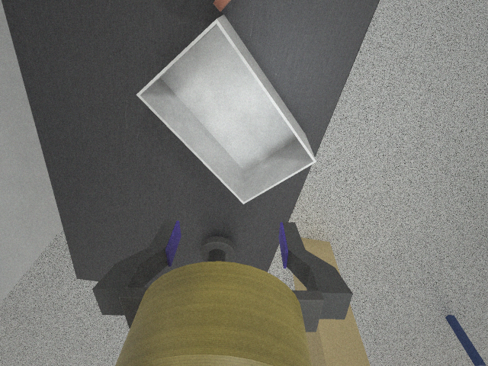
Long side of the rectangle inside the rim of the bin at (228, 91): 0.231 m
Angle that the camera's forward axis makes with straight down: 35°
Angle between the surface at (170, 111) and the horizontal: 90°
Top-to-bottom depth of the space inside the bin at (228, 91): 0.099 m
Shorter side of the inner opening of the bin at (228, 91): 0.136 m
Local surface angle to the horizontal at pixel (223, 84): 0°
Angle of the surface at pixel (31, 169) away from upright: 0°
